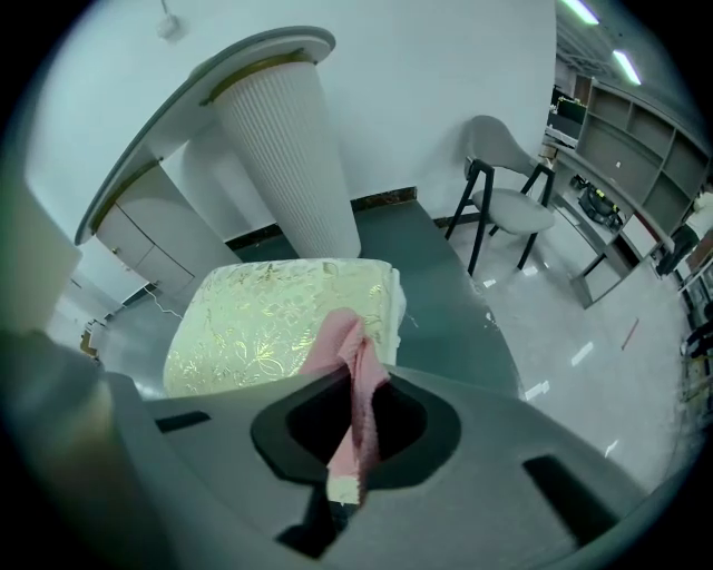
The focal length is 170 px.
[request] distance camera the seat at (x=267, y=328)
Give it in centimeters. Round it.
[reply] Depth: 16 centimeters.
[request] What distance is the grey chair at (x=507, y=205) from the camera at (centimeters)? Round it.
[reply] 62 centimeters, roughly.
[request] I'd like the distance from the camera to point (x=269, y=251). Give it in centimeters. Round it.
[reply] 97 centimeters, roughly.
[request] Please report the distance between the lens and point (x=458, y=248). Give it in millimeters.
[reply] Looks like 1126 millimeters.
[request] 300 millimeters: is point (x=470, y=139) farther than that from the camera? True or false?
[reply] True
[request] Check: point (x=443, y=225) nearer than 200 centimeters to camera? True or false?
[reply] True
